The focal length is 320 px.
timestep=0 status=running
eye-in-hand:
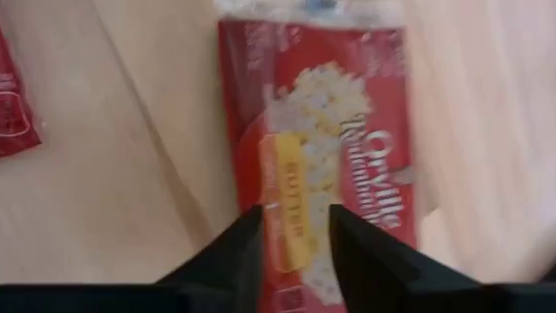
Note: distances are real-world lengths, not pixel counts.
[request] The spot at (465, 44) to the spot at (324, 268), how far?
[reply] ~0.177 m
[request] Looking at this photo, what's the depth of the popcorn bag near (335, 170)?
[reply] Estimated at 0.149 m.
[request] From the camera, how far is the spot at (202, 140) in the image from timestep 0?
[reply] I'd estimate 0.140 m.
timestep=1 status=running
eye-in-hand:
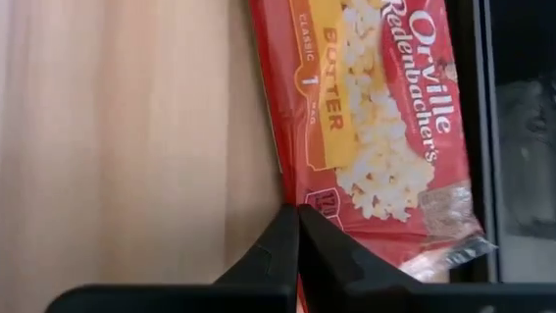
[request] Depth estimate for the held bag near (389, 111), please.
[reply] Estimated at 0.123 m.
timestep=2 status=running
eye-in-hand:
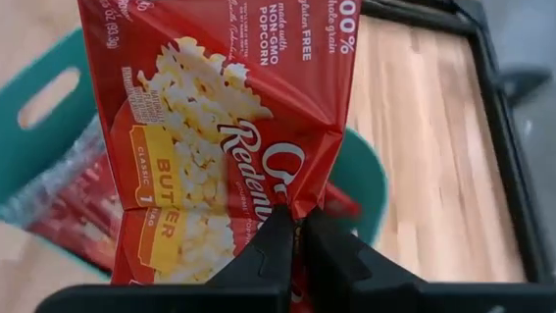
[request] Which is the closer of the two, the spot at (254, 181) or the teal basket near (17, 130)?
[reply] The spot at (254, 181) is in front.
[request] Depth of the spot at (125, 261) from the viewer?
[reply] It's about 0.128 m away.
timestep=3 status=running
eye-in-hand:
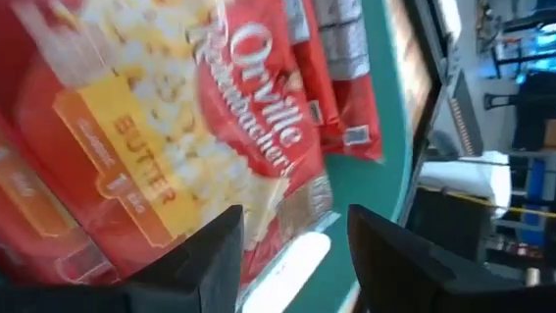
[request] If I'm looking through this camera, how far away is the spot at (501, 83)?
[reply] About 4.192 m from the camera.
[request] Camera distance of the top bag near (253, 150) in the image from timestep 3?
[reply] The camera is 0.134 m from the top bag near (253, 150) in the image from timestep 3.
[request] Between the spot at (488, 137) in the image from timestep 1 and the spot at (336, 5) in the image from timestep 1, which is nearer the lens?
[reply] The spot at (336, 5) in the image from timestep 1 is nearer the lens.
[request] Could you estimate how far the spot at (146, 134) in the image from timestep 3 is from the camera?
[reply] The depth is 0.105 m.
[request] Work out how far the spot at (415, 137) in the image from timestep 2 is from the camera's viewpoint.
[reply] 0.420 m from the camera.
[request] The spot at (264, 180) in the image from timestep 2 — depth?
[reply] It's about 0.109 m away.
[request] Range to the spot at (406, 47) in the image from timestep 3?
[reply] The camera is 0.450 m from the spot at (406, 47) in the image from timestep 3.
